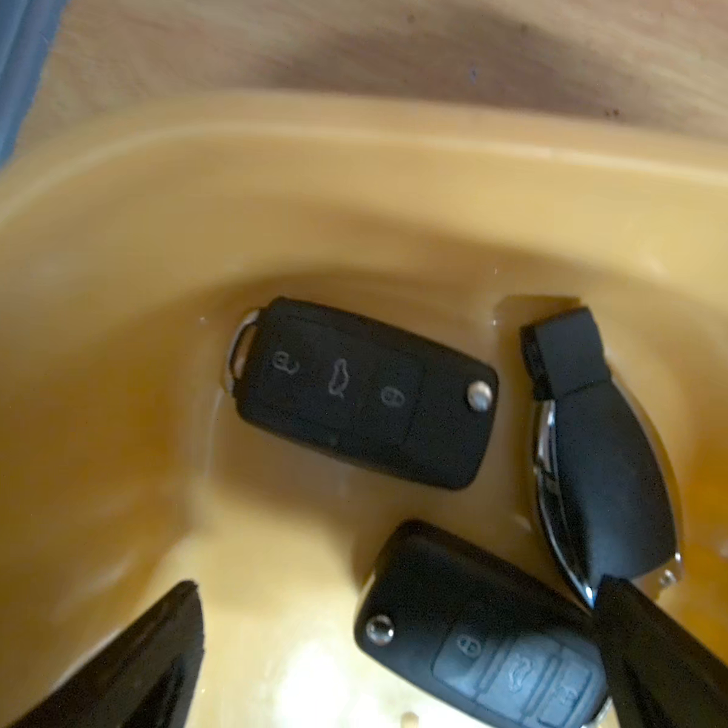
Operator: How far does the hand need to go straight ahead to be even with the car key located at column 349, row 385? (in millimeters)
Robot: About 25 mm.
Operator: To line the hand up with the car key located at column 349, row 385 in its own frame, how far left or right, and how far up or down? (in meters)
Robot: Left: 0.011 m; up: 0.039 m.
